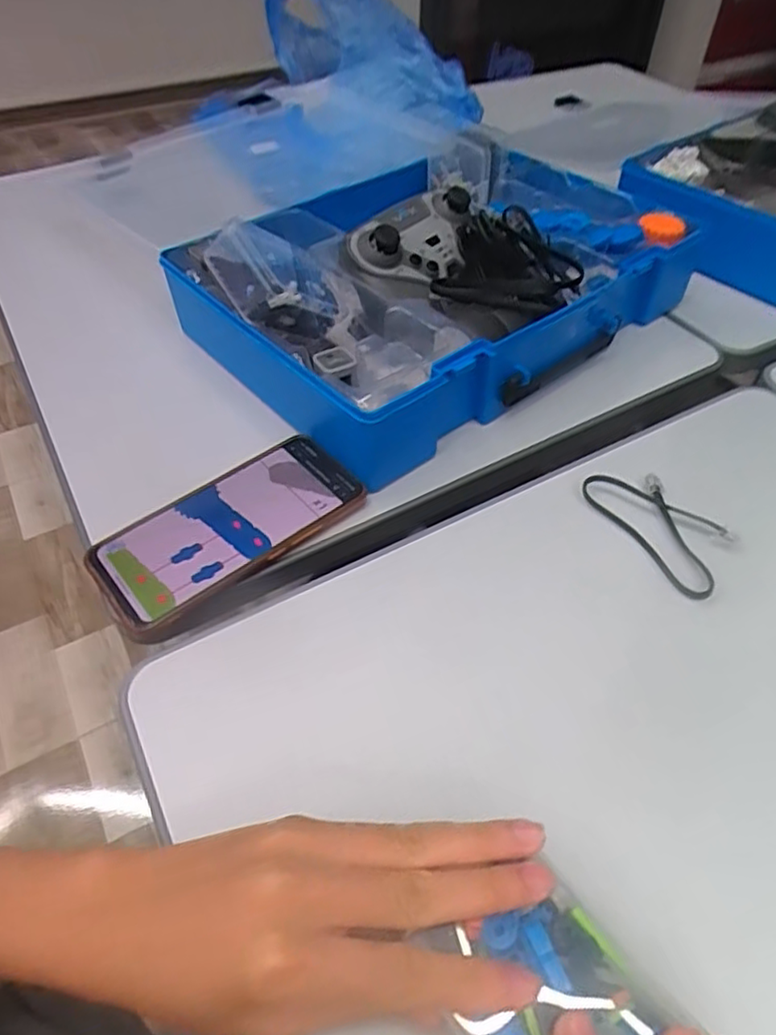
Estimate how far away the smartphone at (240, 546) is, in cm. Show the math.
Edges: (110, 606), (336, 462)
True span parallel to the image plane ≈ 16.2 cm
Span in the image = √((336 - 110)² + (606 - 462)²) = 268 px
Focal length ≈ 640 px
Depth = focal length × true span / span in the image = 640 × 16.2 / 268 = 38.7 cm
